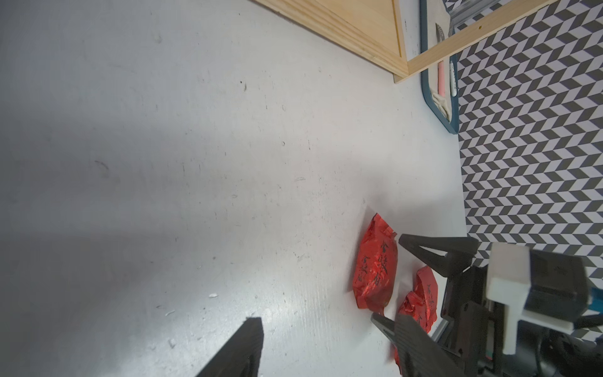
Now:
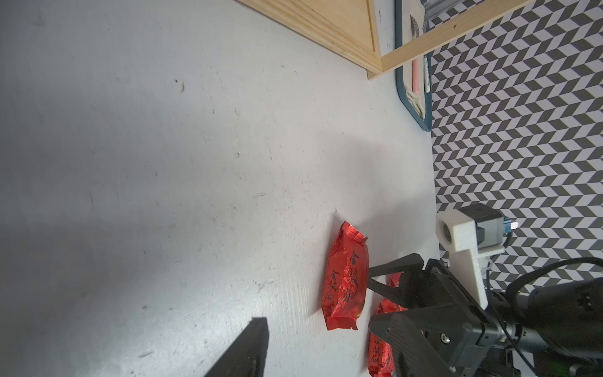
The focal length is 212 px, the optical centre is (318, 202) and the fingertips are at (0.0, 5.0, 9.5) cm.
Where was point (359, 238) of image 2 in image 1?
[388, 232]
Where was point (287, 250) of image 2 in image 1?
[322, 230]
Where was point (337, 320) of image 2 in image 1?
[366, 301]
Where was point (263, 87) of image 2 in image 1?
[304, 88]
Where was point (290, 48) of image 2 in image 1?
[326, 55]
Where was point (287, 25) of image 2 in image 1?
[324, 36]
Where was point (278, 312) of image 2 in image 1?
[313, 285]
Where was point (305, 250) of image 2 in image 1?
[337, 233]
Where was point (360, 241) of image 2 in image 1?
[390, 235]
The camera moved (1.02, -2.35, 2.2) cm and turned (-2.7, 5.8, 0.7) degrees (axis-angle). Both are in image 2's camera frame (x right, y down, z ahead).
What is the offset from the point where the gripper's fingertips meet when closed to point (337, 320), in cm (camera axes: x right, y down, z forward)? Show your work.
Match in image 1: (366, 301)
Lens distortion: small
With the camera's turn undone = (366, 301) rotated by (2.7, -5.8, -0.7) degrees = (344, 287)
Parallax in y = 287 − 320 = -33 px
Pixels from centre = 287 − 202 = 85 px
Depth = (focal length × move down − pixels from centre × move ahead) ÷ parallax = (212 × (-2.35) − 85 × 2.2) ÷ (-33) = (-498.2 − 187) ÷ (-33) = -685.2 ÷ (-33) = 20.8 cm
Right of the camera ≈ 1.7 cm
Down from the camera ≈ 10.9 cm
Offset = (right, down, depth) − fingertips = (1.7, 10.9, 20.8) − (0.0, 5.0, 9.5) = (1.7, 5.9, 11.3) cm
Between the fingers? no
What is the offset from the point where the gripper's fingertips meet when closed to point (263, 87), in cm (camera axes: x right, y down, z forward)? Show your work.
Match in image 1: (304, 88)
Lens distortion: small
With the camera's turn undone = (304, 88) rotated by (2.7, -5.8, -0.7) degrees = (280, 74)
Parallax in x = 280 − 263 = 17 px
Pixels from centre = 280 − 318 = -38 px
Depth = (focal length × move right − pixels from centre × move ahead) ÷ parallax = (212 × 1.02 − (-38) × 2.2) ÷ 17 = (216.24 − (-83.6)) ÷ 17 = 299.84 ÷ 17 = 17.6 cm
Right of the camera ≈ -4.6 cm
Down from the camera ≈ -9.0 cm
Offset = (right, down, depth) − fingertips = (-4.6, -9.0, 17.6) − (0.0, 5.0, 9.5) = (-4.6, -14.0, 8.1) cm
Between the fingers? no
